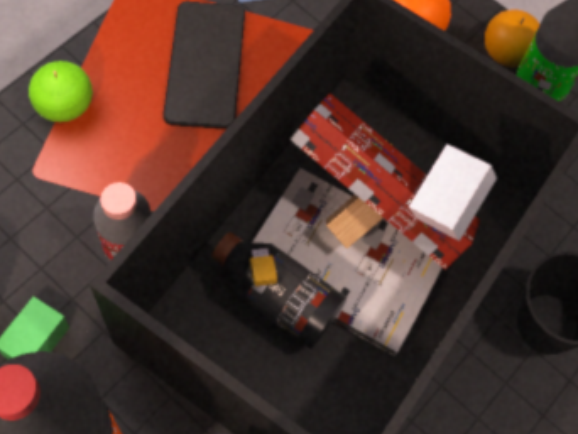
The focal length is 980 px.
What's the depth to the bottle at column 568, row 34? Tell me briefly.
Maybe 91.6 centimeters.

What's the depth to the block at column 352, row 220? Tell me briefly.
Maybe 92.9 centimeters.

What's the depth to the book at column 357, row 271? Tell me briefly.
Maybe 96.2 centimeters.

